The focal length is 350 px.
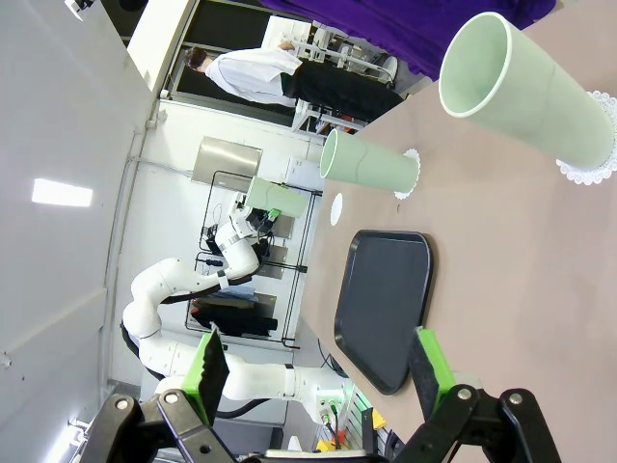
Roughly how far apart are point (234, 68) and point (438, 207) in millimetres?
2111

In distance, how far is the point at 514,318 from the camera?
31.8 centimetres

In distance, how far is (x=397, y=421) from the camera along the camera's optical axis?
48.1cm

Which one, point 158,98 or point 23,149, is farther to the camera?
point 158,98

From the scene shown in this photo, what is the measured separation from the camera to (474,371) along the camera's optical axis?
35.5 cm

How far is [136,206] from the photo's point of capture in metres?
4.059

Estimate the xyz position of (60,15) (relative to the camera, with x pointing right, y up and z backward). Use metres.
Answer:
(-1.887, 1.682, -1.709)

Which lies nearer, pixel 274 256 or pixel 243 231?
pixel 243 231

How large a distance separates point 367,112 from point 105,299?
3.812m

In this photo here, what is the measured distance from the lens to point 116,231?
3.879 meters

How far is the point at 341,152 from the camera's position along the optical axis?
0.561m

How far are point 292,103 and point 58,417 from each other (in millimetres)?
3990

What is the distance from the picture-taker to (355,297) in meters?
0.744

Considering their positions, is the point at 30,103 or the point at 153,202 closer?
the point at 30,103

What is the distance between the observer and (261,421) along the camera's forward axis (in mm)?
4295

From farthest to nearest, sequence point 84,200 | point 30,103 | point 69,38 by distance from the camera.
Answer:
point 84,200
point 69,38
point 30,103

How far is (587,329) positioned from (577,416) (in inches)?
2.99

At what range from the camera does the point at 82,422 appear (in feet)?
10.492

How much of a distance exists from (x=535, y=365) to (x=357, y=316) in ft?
1.492

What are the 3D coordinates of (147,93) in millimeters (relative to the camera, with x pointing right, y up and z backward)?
(-2113, 1897, -3865)

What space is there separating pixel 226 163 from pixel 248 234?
3.387 m

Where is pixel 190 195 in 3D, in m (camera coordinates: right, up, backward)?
(-1.526, 0.573, -4.154)

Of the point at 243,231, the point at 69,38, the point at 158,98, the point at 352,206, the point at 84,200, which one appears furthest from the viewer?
the point at 158,98
